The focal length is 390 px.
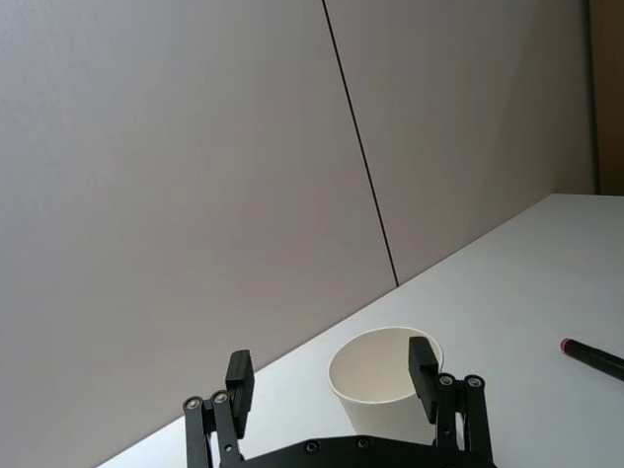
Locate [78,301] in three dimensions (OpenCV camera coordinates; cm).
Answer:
(-23.7, 6.9, 39.4)

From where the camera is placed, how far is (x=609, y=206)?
0.651 meters

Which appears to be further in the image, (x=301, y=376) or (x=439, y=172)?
(x=439, y=172)

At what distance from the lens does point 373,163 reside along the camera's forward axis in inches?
21.91

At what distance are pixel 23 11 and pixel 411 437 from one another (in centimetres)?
47.9

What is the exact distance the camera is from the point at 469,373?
1.325ft

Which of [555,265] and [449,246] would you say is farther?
[449,246]

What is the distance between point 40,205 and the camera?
1.216ft

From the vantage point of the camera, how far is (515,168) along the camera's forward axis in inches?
27.37

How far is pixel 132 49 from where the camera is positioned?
0.396 m

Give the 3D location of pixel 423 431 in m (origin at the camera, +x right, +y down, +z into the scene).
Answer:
(0.073, 0.130, 0.255)

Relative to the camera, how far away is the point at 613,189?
0.747 meters

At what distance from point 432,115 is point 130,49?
1.375 ft

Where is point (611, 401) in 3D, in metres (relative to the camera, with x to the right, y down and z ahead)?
(0.255, 0.142, 0.328)

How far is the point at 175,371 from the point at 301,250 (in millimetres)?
210

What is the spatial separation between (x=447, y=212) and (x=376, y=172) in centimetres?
16.4

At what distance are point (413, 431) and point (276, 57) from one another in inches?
16.58

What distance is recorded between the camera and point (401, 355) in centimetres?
31.8

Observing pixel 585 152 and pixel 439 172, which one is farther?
pixel 585 152

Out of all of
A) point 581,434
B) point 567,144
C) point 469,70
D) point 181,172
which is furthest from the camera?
point 567,144

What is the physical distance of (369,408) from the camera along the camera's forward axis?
0.247 meters

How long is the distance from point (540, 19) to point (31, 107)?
73.8 centimetres

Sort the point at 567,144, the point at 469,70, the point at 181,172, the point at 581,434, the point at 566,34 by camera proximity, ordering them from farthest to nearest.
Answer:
1. the point at 567,144
2. the point at 566,34
3. the point at 469,70
4. the point at 181,172
5. the point at 581,434
